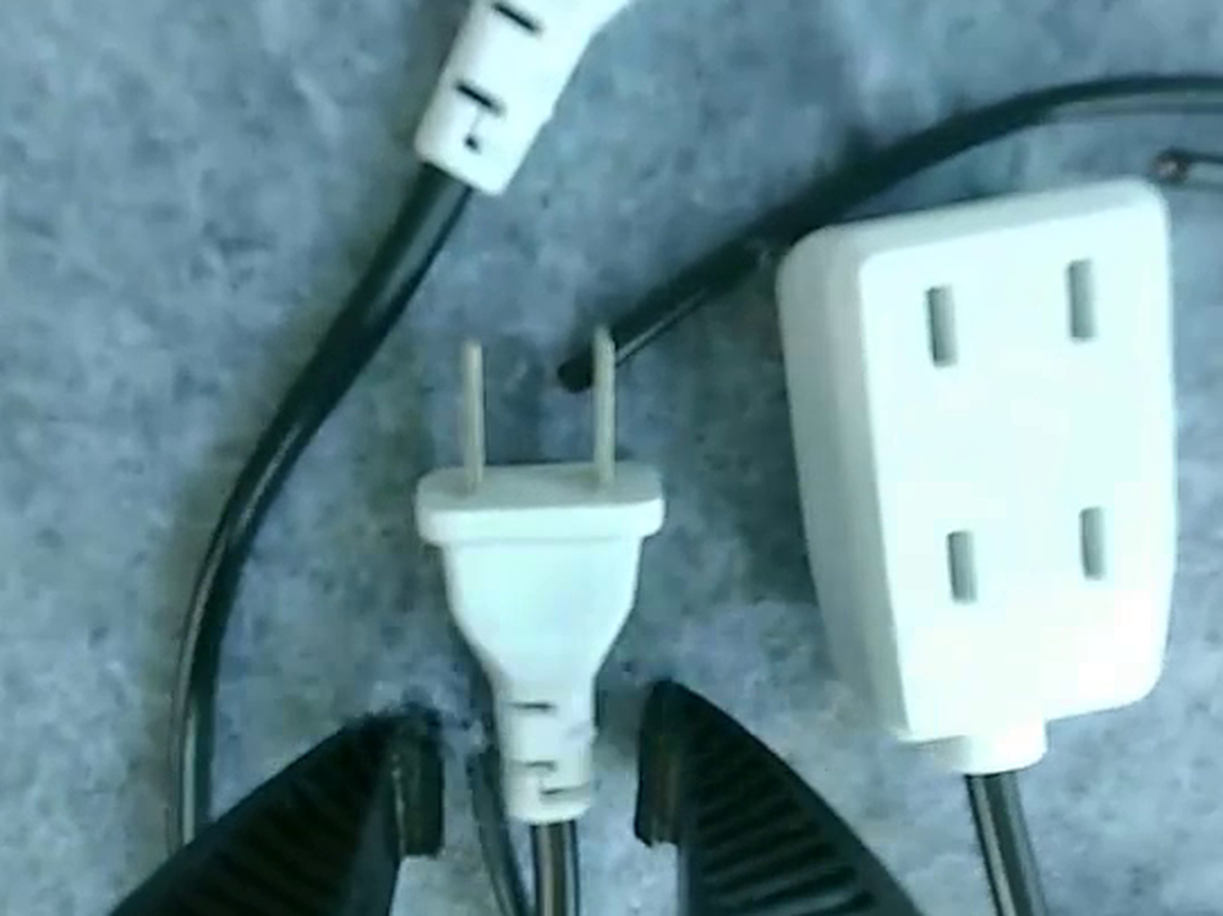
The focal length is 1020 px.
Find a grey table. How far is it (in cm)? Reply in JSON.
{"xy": [1, 428], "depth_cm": 10.2}
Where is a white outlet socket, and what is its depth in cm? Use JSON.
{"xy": [973, 476], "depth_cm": 9.0}
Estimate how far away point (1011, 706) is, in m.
0.099
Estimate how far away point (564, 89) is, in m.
0.094
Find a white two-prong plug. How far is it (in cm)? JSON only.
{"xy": [541, 564], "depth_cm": 10.0}
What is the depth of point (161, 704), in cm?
11.4
